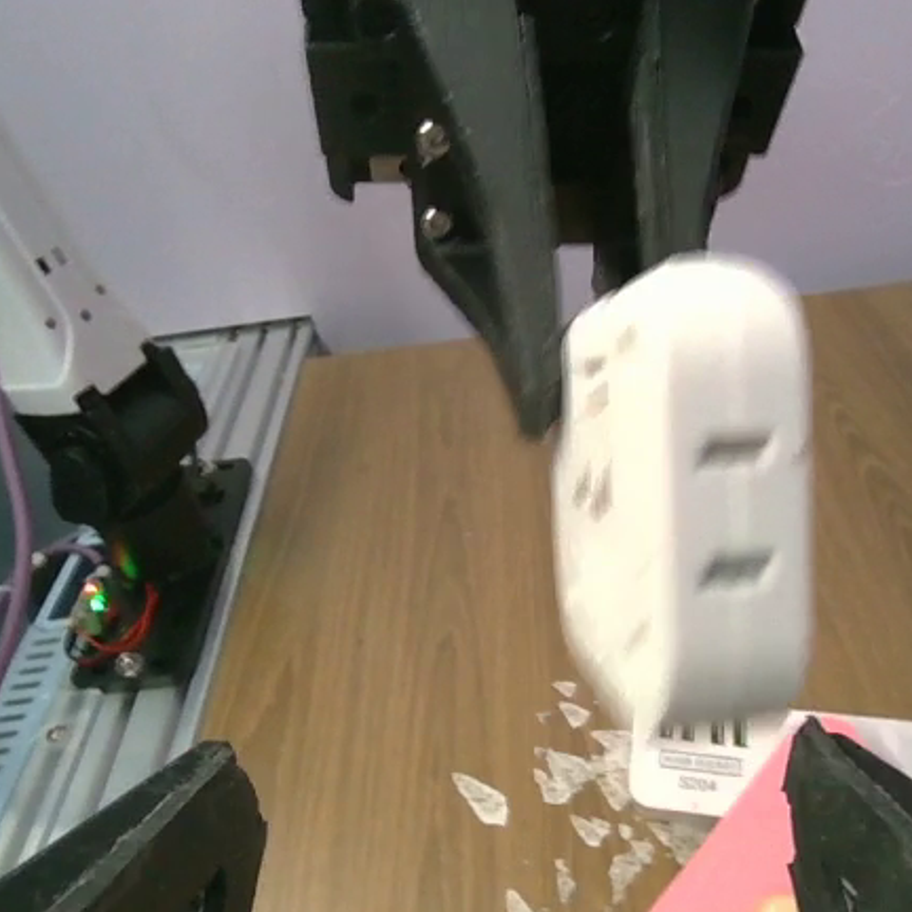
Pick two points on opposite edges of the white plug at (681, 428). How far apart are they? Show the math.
Actual size ≈ 5.3 cm
Opposite edges: (681, 258), (681, 720)
Size in the image = 720 - 258 = 462 px
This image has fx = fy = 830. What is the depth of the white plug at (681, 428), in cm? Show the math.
Distance from the camera = focal length × actual size / size in the image = 830 × 5.3 / 462 = 9.5 cm
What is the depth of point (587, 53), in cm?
16.0
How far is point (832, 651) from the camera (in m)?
0.431
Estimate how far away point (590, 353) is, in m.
0.115
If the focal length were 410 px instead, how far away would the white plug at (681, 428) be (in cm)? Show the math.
Distance from the camera = focal length × actual size / size in the image = 410 × 5.3 / 462 = 4.7 cm
